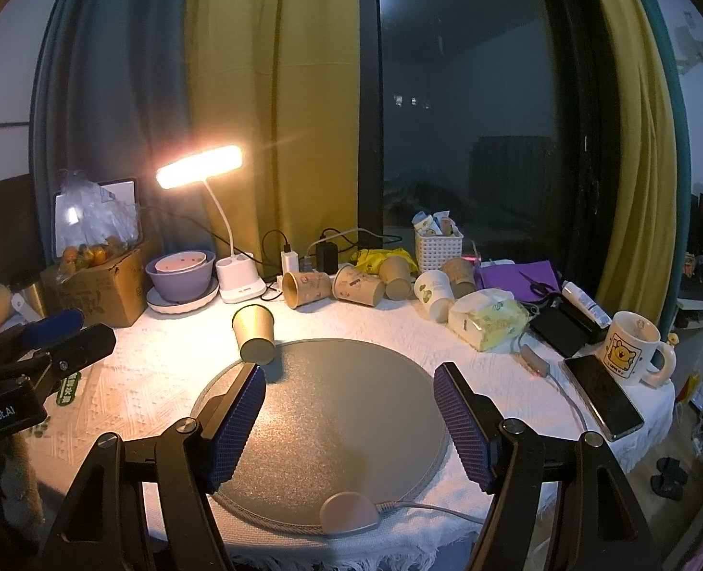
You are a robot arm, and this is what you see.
Estimate depth: pixel x=346, y=389. Use cm. Use a full sentence.
Answer:
The distance from the camera to pixel x=346, y=389 is 36.0 cm.
What's the depth to pixel x=301, y=92 in cm? Use a full sentence.
Answer:
From where the picture was taken, pixel x=301, y=92 is about 49.5 cm away.
pixel x=392, y=455 vs pixel x=272, y=170, which is further away
Use a full sentence.
Answer:
For pixel x=392, y=455 versus pixel x=272, y=170, the deeper object is pixel x=272, y=170.
What's the depth of pixel x=325, y=295 in this frame in cm? Use a full sentence.
Answer:
From the lens, pixel x=325, y=295 is about 59.1 cm away.
In terms of distance from the camera, does pixel x=601, y=275 exceed pixel x=582, y=398? True or false?
Answer:
True
